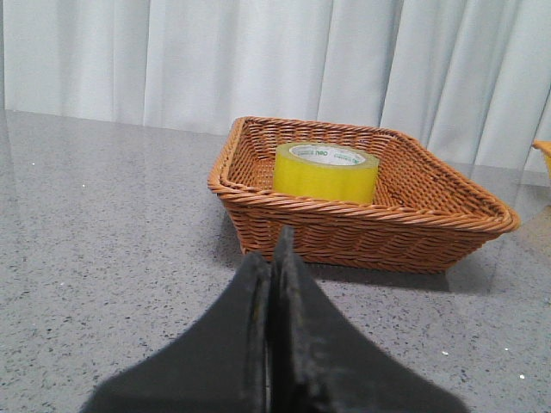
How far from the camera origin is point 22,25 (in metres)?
0.738

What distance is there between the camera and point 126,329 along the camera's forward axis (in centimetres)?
25.3

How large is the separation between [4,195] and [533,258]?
1.721ft

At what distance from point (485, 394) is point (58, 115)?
0.809 meters

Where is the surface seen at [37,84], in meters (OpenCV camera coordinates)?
(-0.435, -0.187, 0.775)

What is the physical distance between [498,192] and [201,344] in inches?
26.04

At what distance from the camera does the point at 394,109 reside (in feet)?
2.512

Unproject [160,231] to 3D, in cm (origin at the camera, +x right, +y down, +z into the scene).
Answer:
(-10.4, 4.0, 38.1)

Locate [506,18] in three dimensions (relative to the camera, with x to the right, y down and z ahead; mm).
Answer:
(396, -291, 732)

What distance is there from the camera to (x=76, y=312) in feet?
0.862

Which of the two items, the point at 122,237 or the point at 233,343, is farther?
the point at 122,237

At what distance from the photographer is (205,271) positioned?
1.070 ft

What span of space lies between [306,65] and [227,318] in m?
0.711

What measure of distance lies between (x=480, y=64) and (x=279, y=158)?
0.512 m

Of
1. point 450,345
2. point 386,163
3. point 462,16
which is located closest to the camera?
point 450,345

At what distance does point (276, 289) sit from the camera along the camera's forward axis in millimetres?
106

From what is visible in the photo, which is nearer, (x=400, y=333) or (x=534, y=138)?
(x=400, y=333)

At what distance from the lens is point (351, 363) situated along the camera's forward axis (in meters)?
0.067

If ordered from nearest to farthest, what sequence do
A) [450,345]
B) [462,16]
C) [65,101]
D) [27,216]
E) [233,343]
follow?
[233,343] → [450,345] → [27,216] → [462,16] → [65,101]

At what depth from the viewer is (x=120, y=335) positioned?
0.248 metres

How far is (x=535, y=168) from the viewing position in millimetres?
805

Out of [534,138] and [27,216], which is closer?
[27,216]

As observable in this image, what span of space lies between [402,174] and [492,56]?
1.265ft
